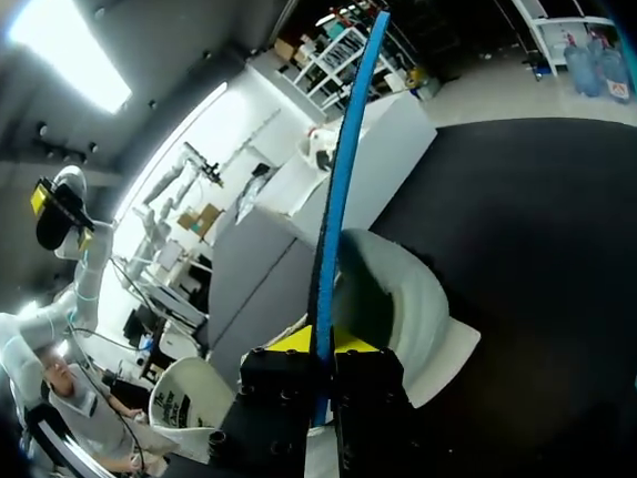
The vector from the surface at 238,302 to the surface at 140,143 has a length of 490.3cm.
The picture puts the surface at 140,143 at a depth of 341.7cm.
When the surface at 458,215 and the surface at 302,94 are compared by distance to the camera, the closer is the surface at 458,215.
From where the picture was taken, the surface at 238,302 is about 53.3cm away.
Of the surface at 224,337 and the surface at 285,73, the camera is farther from the surface at 285,73.
The depth of the surface at 441,392 is 12.7cm.
